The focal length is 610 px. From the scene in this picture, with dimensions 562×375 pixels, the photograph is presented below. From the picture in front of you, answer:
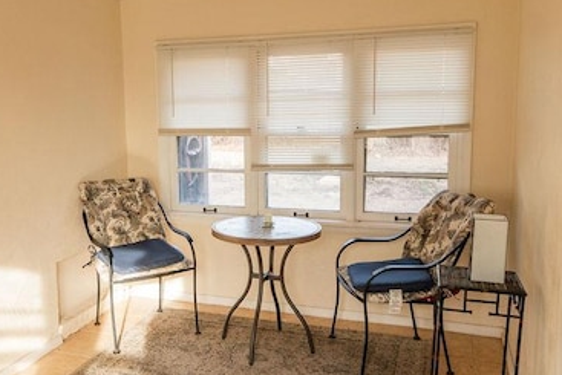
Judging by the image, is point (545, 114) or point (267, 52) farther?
point (267, 52)

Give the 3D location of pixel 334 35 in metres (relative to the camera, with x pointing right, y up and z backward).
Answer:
(0.33, 0.97, -3.93)

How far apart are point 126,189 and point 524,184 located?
7.99 feet

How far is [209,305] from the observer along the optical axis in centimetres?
447

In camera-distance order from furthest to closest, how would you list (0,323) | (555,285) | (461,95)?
(461,95)
(0,323)
(555,285)

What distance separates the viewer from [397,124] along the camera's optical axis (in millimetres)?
3924

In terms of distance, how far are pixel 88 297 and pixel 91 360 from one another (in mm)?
689

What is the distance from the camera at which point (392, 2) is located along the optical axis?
12.5 feet

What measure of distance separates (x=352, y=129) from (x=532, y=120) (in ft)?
3.99

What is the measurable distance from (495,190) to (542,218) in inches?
52.9

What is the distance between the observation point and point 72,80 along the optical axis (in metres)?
3.74

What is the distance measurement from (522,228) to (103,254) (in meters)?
2.34

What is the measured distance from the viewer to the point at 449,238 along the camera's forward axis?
11.4ft

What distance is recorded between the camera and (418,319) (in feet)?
13.5

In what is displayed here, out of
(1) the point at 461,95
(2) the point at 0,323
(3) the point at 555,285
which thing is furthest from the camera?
(1) the point at 461,95

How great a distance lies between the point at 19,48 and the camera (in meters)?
3.24

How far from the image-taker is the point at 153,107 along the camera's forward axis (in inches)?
170

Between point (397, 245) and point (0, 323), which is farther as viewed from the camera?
point (397, 245)

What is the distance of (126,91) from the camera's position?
4.37 meters

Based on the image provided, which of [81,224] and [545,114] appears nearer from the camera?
[545,114]

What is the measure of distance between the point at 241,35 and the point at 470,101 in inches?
59.3

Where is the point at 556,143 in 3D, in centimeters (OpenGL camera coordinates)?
(95, 16, -226)

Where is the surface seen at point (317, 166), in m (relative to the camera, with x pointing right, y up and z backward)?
(0.23, 0.14, -4.08)
